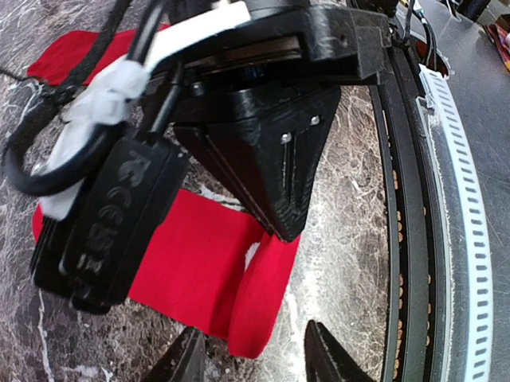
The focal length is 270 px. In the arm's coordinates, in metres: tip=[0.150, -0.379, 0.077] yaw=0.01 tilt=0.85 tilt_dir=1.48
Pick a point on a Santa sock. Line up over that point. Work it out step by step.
Santa sock: pixel (194, 276)
Going straight down, the gripper lands at: (245, 328)
Error right in the image ≈ -0.029 m
Error up in the image ≈ 0.029 m
Image right, in the arm's axes = (cos(yaw), sin(yaw)) = (cos(0.01), sin(0.01)) = (1.000, 0.010)
Image up, in the arm's axes = (-sin(yaw), cos(yaw)) = (-0.010, 1.000)
Move = error right × image right + error up × image up = -0.029 × (1.000, 0.010) + 0.029 × (-0.010, 1.000) = (-0.029, 0.029) m
Goal = tip + move = (0.150, -0.379) + (-0.029, 0.029) = (0.121, -0.350) m
Length of the move = √((-0.029)² + 0.029²) = 0.041 m
Already lined up (within 0.02 m)? 0.041 ≥ 0.02, so no
